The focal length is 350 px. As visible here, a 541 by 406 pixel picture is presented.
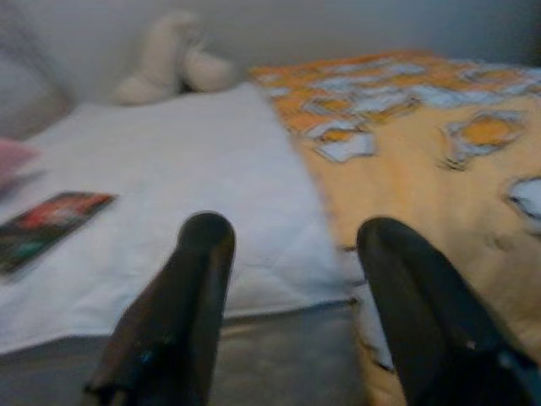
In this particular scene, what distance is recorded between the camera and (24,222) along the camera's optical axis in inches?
21.84

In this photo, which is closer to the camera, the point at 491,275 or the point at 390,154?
the point at 491,275

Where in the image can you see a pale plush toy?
[173, 59]

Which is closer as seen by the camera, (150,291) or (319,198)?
(150,291)

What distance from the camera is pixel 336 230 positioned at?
47.5cm

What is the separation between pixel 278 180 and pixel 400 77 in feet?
2.39

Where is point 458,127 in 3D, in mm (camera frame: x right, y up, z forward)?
(348, 145, 651)

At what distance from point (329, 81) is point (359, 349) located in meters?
0.92

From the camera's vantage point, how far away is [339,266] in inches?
18.14

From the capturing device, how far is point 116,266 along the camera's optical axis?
0.48 m

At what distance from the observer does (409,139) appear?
62.1 cm

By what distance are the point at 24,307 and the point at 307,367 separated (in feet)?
1.27

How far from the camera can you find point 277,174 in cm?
61.7

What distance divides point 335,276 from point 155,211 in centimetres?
30.4

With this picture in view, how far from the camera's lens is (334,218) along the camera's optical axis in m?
0.48

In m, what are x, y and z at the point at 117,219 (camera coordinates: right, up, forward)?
(-0.253, -0.025, 0.554)

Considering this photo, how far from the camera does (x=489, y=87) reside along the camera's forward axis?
870mm
